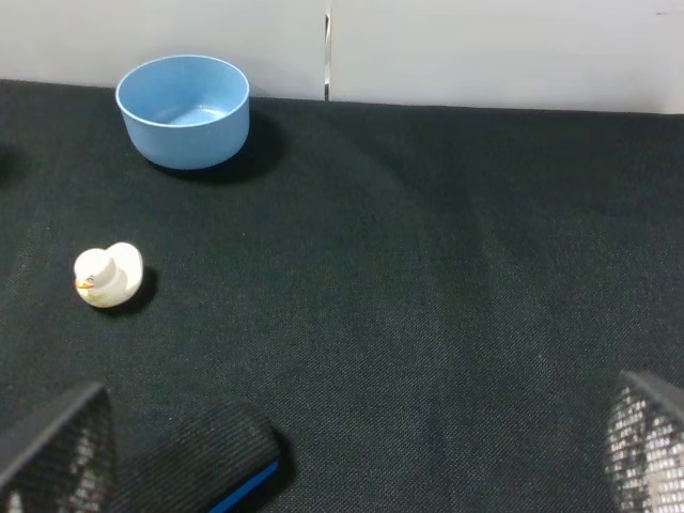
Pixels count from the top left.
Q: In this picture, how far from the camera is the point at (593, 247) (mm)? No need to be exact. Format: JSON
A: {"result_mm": 536}
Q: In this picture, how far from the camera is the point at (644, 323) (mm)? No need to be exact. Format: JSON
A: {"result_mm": 484}
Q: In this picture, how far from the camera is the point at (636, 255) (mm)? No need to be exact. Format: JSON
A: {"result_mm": 531}
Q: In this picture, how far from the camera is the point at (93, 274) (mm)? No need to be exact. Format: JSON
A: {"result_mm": 448}
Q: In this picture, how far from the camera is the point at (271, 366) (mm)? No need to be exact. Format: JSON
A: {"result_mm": 442}
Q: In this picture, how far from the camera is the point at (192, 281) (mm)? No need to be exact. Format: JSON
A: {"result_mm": 490}
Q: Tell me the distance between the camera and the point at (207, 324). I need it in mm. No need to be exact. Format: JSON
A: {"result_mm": 464}
